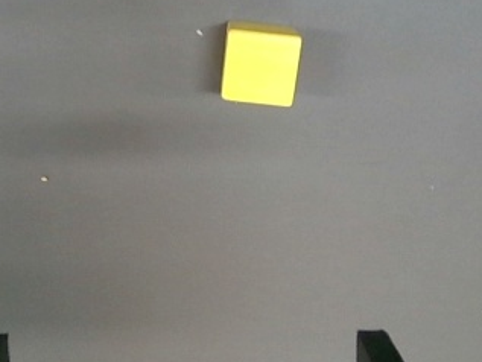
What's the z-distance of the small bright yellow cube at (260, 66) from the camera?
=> about 0.397 m
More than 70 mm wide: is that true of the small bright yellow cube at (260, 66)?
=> no
